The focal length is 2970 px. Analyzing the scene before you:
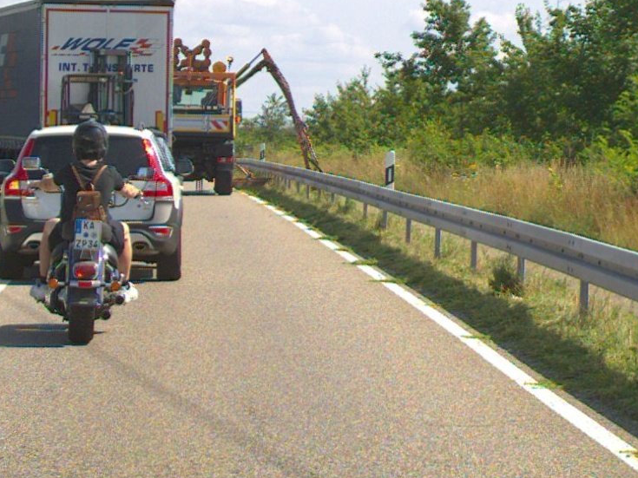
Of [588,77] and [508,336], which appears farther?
[588,77]

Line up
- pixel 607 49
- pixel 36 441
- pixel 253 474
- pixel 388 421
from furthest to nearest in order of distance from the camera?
pixel 607 49
pixel 388 421
pixel 36 441
pixel 253 474

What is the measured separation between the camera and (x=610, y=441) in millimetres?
14644

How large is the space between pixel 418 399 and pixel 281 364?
2.42m

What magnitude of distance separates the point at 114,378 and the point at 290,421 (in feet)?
9.34

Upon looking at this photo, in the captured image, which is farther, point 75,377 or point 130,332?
point 130,332

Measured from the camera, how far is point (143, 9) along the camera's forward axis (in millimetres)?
56527

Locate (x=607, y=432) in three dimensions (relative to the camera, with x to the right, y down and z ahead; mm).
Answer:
(1465, 975, 15165)

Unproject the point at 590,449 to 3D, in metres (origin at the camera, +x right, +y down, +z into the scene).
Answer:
(1.29, 1.00, 14.21)

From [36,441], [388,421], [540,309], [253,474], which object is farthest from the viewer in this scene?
[540,309]

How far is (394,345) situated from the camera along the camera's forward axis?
67.8 feet

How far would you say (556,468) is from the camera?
1340cm

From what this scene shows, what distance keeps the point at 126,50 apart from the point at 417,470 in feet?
144

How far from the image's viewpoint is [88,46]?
56.5 m

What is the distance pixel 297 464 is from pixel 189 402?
3069 mm

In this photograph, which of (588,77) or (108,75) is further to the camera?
(588,77)

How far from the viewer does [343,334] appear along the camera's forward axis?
866 inches

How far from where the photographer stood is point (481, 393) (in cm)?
1723

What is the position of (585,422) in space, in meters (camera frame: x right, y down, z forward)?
(1.39, 0.95, 15.61)

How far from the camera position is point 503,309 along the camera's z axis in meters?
24.3

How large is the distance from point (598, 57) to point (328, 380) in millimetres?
56457

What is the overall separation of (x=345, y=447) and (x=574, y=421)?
5.90 feet

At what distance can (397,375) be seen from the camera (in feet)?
60.8
